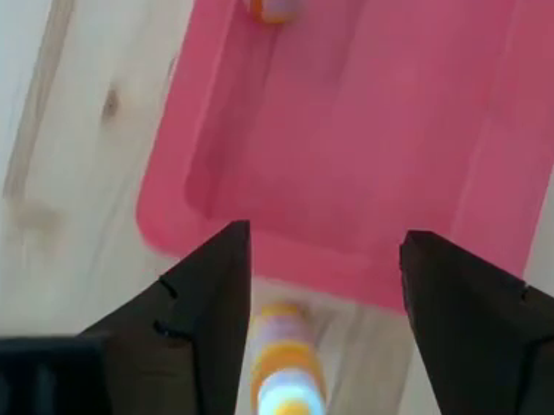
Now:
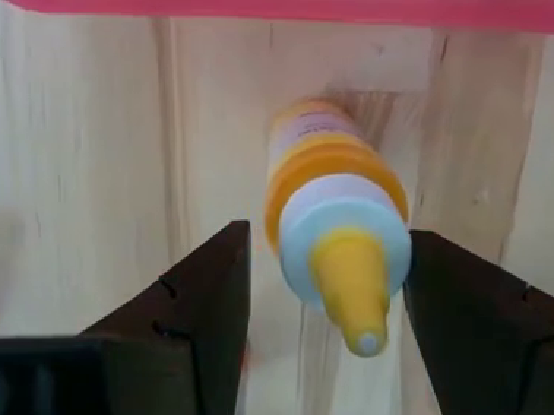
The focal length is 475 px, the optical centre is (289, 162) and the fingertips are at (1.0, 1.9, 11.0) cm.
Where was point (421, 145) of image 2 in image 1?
[343, 349]
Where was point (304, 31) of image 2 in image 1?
[289, 261]
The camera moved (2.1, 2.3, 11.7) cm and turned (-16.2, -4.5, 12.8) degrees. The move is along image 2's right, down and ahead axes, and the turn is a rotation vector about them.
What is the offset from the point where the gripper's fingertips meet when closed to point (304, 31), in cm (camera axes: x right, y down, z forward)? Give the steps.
In image 1: (289, 261)
Lens distortion: small
Without the rotation = (289, 261) rotated by (16.2, 4.5, -12.8) degrees = (333, 120)
Parallax in y = 120 - 31 = 89 px
Pixels from centre = 120 - 162 = -42 px
Depth = (focal length * move down - pixels from centre * move ahead) / parallax = (475 * 2.3 - (-42) * 11.7) / 89 = (1092.5 - (-491.4)) / 89 = 1583.9 / 89 = 17.8 cm
Right of the camera = (x - centre x) * depth / focal length = (304 - 289) * 17.8 / 475 = 0.6 cm
Down from the camera = (y - centre y) * depth / focal length = (31 - 162) * 17.8 / 475 = -4.9 cm
From the fingertips = (right, down, depth) - fingertips = (0.6, -4.9, 17.8) - (1.0, 1.9, 11.0) = (-0.4, -6.8, 6.8) cm
Between the fingers? no
